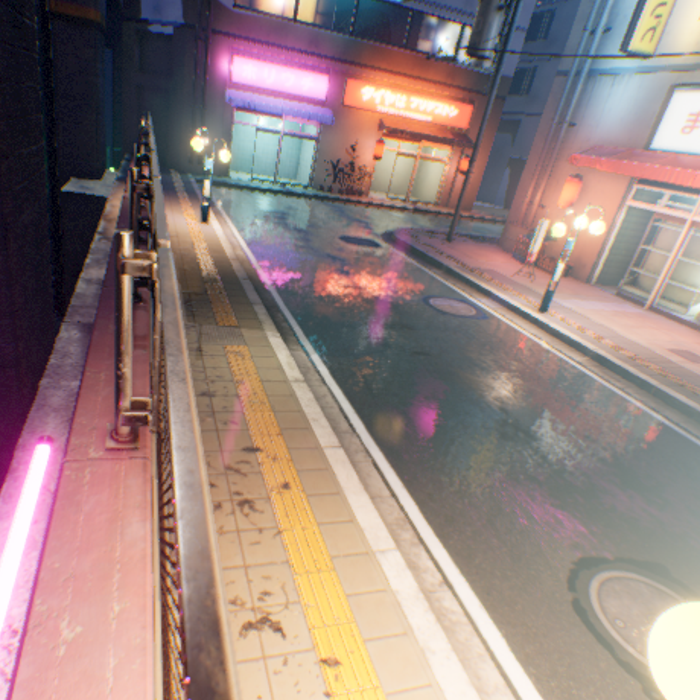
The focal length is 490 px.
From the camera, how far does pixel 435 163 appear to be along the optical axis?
28.8 m

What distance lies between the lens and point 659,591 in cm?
459

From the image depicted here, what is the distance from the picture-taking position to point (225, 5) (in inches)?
802

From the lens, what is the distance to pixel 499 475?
5.69 metres

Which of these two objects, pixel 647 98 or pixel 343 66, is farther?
pixel 343 66

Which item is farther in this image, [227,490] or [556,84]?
[556,84]

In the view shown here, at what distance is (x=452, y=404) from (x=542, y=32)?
34.8 m

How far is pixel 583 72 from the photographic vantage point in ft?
51.7

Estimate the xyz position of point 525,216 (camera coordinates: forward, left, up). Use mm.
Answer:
(18131, -6100, 4681)

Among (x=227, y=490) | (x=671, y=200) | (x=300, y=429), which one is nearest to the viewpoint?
(x=227, y=490)

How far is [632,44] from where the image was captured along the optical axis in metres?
13.8

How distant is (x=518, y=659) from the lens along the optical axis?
360cm

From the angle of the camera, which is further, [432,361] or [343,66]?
[343,66]

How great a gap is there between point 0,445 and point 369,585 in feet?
20.7

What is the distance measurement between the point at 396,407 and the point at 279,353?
1794 mm

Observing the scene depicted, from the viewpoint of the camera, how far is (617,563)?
15.7 feet

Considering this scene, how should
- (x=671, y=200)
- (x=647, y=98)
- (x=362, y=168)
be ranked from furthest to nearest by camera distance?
(x=362, y=168)
(x=671, y=200)
(x=647, y=98)

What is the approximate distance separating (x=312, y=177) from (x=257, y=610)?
24.4m

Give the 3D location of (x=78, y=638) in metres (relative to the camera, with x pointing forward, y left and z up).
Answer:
(1.80, 1.08, -1.14)

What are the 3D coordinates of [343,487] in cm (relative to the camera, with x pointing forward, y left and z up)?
(455, 8, -130)

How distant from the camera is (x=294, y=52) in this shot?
22.1 meters

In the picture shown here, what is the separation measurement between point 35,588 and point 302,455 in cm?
303

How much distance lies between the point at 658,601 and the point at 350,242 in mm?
13090
